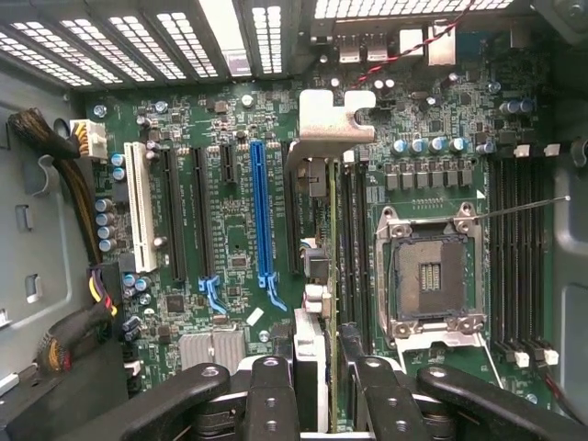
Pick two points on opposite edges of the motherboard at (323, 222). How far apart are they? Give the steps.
Actual size ≈ 31.7 cm
Edges: (99, 225), (551, 220)
Size in pixels = √((551 − 99)² + (225 − 220)²) = 452 px
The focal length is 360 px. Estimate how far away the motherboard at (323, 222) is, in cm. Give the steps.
Depth = focal length × actual size ÷ size in pixels = 360 × 31.7 ÷ 452 = 25.2 cm
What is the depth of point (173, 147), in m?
0.247
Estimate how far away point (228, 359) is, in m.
0.252
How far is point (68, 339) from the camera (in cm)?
18.8
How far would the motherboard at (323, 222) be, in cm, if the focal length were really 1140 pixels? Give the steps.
Depth = focal length × actual size ÷ size in pixels = 1140 × 31.7 ÷ 452 = 80.0 cm
